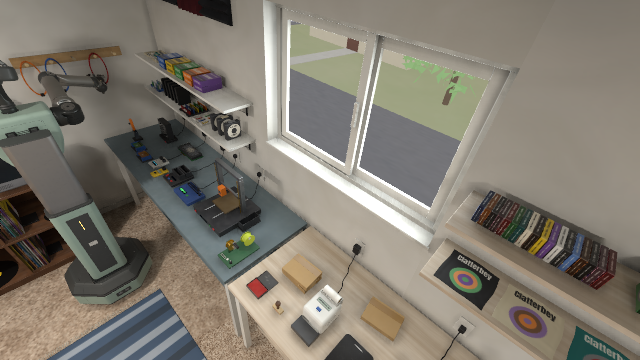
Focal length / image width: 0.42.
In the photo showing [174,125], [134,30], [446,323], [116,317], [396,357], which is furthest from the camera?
[174,125]

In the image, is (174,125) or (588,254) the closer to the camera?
(588,254)

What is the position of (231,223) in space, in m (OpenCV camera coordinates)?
(-0.581, 0.286, 1.868)

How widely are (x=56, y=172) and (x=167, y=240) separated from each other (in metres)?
1.295

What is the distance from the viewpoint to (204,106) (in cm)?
228.2

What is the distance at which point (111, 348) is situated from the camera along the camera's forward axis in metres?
1.990

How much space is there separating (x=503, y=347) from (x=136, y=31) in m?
3.301

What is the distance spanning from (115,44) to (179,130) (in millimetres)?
831

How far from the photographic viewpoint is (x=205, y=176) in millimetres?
2289

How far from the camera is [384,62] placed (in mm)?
18060

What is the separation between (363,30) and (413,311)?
1440 millimetres

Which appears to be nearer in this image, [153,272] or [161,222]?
[153,272]

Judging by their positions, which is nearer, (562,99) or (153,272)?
(562,99)

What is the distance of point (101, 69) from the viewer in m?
2.346

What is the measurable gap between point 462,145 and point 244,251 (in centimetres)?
132.9

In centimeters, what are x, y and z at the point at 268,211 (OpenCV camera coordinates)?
(-37.1, 22.7, 204.9)

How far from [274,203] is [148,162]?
1132 millimetres

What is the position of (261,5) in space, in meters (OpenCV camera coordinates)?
(-0.297, -0.887, 1.446)

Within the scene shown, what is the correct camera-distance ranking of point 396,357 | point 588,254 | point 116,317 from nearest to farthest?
point 588,254, point 396,357, point 116,317

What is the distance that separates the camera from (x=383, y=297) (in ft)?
5.278

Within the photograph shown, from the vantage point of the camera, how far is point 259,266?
5.560 feet

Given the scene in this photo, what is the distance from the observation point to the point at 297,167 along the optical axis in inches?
71.77

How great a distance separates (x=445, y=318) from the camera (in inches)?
57.68
